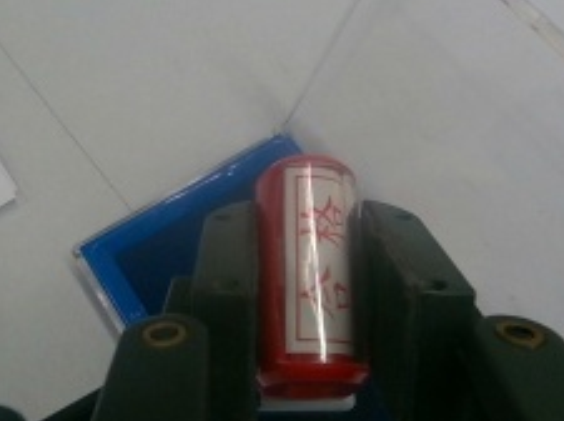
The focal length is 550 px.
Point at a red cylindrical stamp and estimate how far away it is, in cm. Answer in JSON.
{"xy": [309, 369], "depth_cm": 8.5}
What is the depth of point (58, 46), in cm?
22.9
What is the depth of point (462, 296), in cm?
7.3
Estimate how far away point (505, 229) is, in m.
0.203
